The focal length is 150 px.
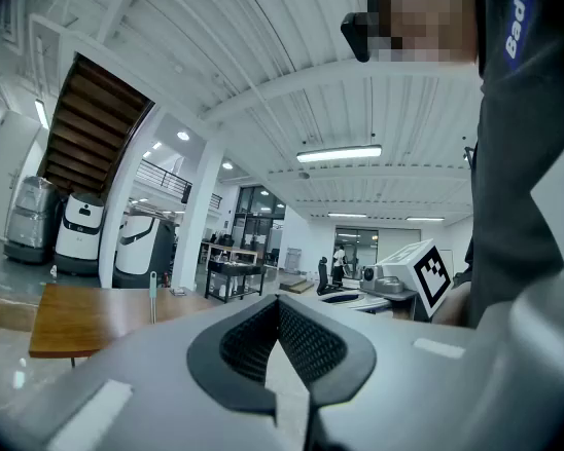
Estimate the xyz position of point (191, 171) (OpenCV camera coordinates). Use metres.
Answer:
(-4.755, -2.888, 7.216)

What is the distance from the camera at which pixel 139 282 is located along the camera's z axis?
1472mm

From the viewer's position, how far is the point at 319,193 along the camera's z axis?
4.180 meters

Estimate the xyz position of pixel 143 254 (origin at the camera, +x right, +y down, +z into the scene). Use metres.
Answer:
(-1.757, 0.381, 1.557)

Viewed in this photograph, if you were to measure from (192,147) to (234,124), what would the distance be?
5.440 meters

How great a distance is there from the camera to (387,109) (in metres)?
1.362

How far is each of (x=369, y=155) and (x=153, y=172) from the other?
26.639 feet

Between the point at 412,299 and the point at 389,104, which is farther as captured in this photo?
the point at 389,104

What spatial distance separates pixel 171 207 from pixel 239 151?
6704 millimetres

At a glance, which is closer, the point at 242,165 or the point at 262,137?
the point at 262,137

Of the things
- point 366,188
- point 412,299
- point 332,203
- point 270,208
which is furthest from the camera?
point 270,208

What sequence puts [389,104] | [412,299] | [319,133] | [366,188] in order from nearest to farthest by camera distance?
[412,299] < [389,104] < [319,133] < [366,188]

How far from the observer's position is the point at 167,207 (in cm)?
690.7

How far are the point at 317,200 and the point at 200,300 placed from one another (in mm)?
4350

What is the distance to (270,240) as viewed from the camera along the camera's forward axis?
246.87 inches

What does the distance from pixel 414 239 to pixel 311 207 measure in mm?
4045

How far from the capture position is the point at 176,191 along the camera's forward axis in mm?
6511

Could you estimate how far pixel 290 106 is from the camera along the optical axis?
1.620 metres

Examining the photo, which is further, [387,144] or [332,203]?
[332,203]

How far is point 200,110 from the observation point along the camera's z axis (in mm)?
1638

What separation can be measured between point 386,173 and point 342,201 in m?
2.076

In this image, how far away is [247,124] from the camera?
202.9cm

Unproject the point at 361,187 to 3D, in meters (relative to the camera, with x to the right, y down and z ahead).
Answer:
(1.907, -0.899, 3.437)
